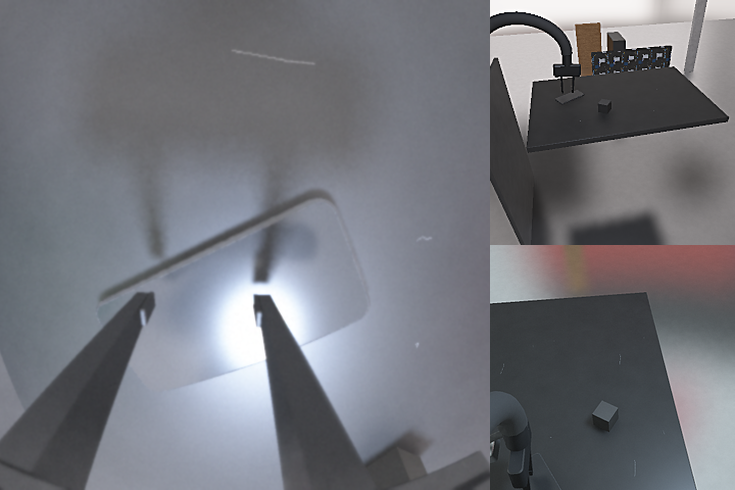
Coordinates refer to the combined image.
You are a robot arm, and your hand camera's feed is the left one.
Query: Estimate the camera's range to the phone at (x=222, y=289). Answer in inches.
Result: 5.5
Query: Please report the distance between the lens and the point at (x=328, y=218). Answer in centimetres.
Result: 12.9
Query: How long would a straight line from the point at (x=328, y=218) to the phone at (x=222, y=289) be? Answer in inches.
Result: 2.4
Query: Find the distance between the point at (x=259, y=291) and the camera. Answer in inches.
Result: 5.5
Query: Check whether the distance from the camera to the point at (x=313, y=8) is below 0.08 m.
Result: No.
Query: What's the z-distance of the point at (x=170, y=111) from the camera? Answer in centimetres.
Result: 12.7
